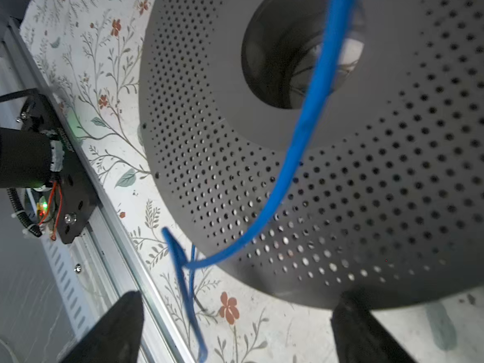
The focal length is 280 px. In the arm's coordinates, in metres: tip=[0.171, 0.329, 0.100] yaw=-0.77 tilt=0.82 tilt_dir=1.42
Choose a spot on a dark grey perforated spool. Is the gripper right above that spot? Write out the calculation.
Dark grey perforated spool: at (481, 129)
Spot straight below the gripper: (265, 289)
Error right in the image ~ 0.074 m
Error up in the image ~ 0.053 m
Image right, in the arm's axes = (cos(yaw), sin(yaw)) = (cos(-0.77), sin(-0.77)) = (0.718, -0.696)
Image up, in the arm's axes = (-sin(yaw), cos(yaw)) = (0.696, 0.718)
Move = error right * image right + error up * image up = 0.074 * (0.718, -0.696) + 0.053 * (0.696, 0.718) = (0.090, -0.013) m
Goal = tip + move = (0.171, 0.329) + (0.090, -0.013) = (0.261, 0.316) m
Length of the move = sqrt(0.090**2 + (-0.013)**2) = 0.091 m
Lined up (within 0.02 m)? 0.091 >= 0.02, so no
